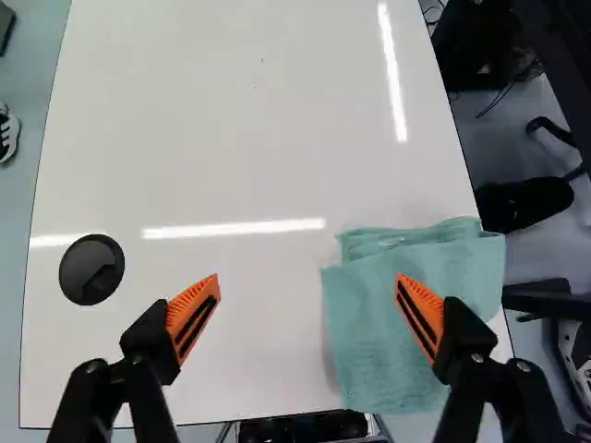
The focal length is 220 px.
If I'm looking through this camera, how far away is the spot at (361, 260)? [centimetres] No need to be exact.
25 cm
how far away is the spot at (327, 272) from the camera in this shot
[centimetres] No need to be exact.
27 cm
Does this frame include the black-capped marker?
no
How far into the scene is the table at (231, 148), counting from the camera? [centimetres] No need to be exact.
31 cm
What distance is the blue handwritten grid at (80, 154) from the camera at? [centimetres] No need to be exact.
This photo doesn't show any blue handwritten grid.
